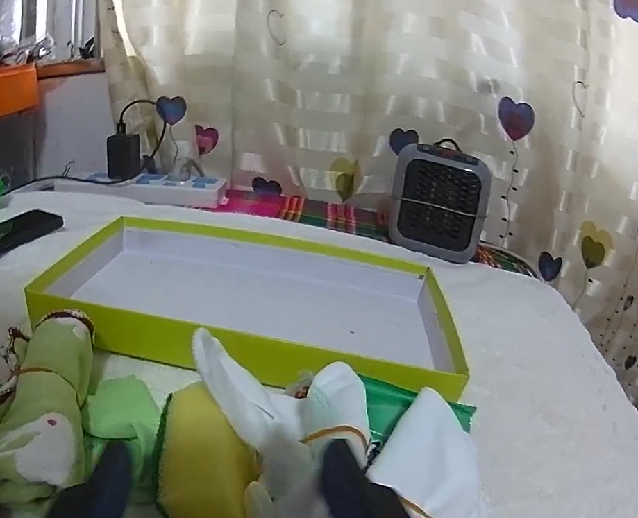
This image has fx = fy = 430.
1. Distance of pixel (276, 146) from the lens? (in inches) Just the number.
25
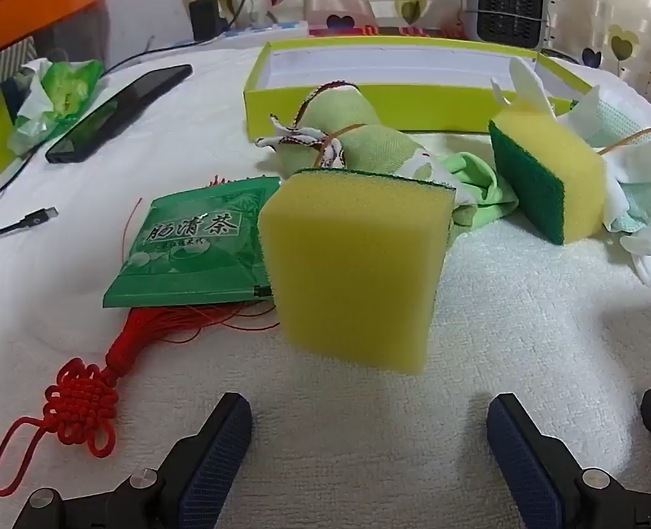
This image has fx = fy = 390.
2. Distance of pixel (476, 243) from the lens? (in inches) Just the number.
7
